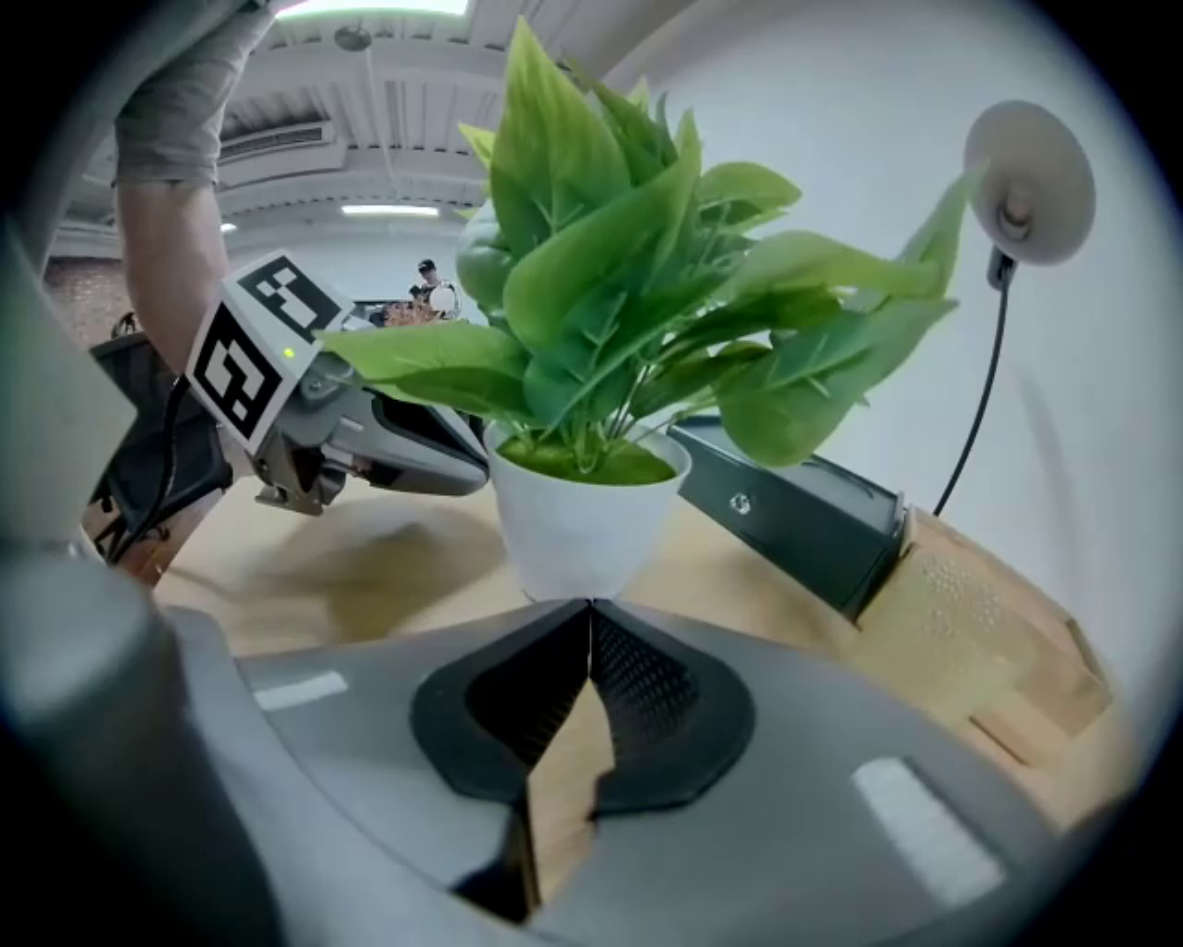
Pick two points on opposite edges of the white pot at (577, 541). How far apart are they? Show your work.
True size ~ 8.4 cm
Edge pixels: (500, 512), (664, 520)
Apparent size = sqrt((664 - 500)**2 + (520 - 512)**2) = 164 px
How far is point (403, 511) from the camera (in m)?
0.21
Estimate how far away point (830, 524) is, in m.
0.17
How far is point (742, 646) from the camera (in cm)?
6.4
